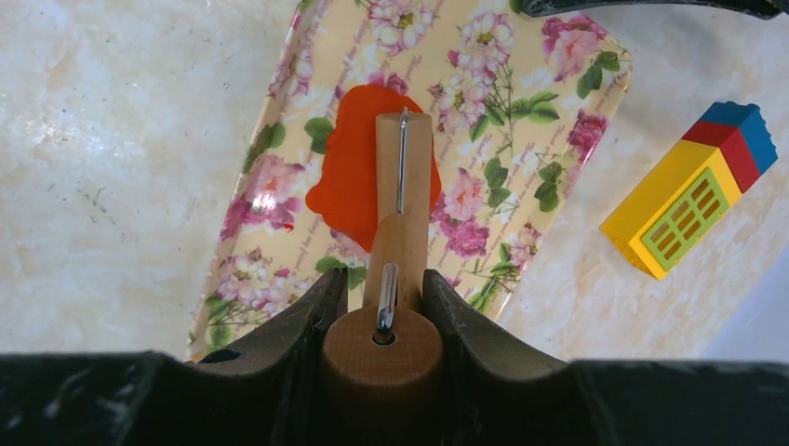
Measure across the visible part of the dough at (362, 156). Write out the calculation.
Actual size ≈ 9.1 cm
Edges: (336, 228), (387, 88)
Size in the image = √((387 − 336)² + (228 − 88)²) = 149 px
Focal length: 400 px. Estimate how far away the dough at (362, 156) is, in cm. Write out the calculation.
Distance = focal length × actual size ÷ size in the image = 400 × 9.1 ÷ 149 = 24.4 cm
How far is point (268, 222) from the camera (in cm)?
24.5
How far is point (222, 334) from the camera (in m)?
0.267
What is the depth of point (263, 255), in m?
0.252
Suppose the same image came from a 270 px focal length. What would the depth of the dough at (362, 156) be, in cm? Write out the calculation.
Distance = focal length × actual size ÷ size in the image = 270 × 9.1 ÷ 149 = 16.5 cm
